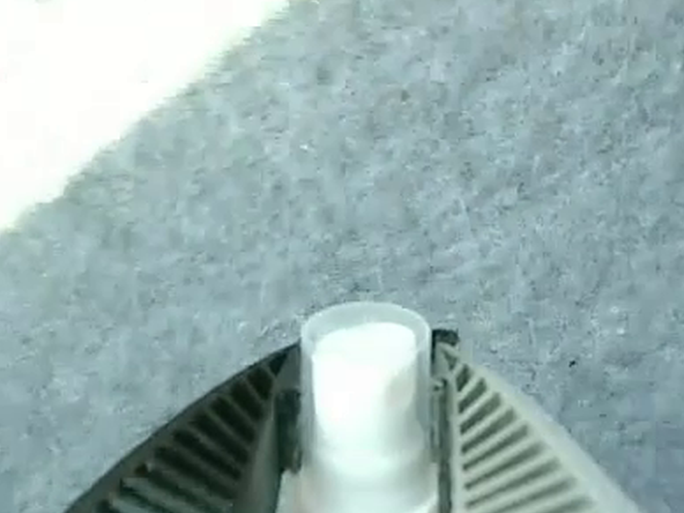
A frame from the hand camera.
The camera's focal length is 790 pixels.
<question>What's the camera's distance to the spot at pixel (x=30, y=185)?
a: 33.4 cm
b: 23.7 cm</question>
<answer>b</answer>
<question>The spot at pixel (x=275, y=365) is how far from the camera?
a: 18.6 cm
b: 13.2 cm</question>
<answer>b</answer>
<question>Give me the range from the camera to the spot at pixel (x=651, y=224).
a: 19.6 cm
b: 12.1 cm</question>
<answer>a</answer>
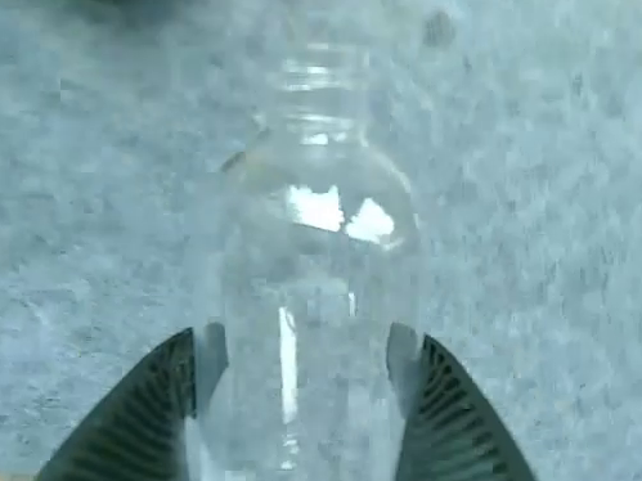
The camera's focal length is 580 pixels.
<question>What's the camera's distance to the spot at pixel (x=430, y=131)?
a: 23.5 cm
b: 50.4 cm</question>
<answer>a</answer>
<question>The spot at pixel (x=202, y=224) is how far from the camera?
a: 22.7 cm
b: 32.9 cm
c: 47.6 cm</question>
<answer>a</answer>
<question>Give me the range from the camera to the spot at pixel (x=574, y=214).
a: 25.0 cm
b: 44.6 cm</question>
<answer>a</answer>
